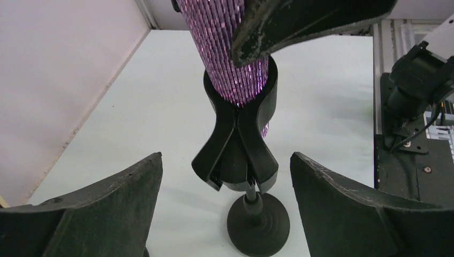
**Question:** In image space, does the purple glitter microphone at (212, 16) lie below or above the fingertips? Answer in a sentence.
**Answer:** In the photo, the purple glitter microphone at (212, 16) is above the fingertips.

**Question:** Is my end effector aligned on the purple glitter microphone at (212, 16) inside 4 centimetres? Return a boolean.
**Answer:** False

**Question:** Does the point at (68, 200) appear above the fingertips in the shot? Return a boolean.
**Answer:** False.

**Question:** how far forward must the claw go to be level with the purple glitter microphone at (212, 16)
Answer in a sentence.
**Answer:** To be level with the purple glitter microphone at (212, 16), the gripper must still advance 1.5 centimetres.

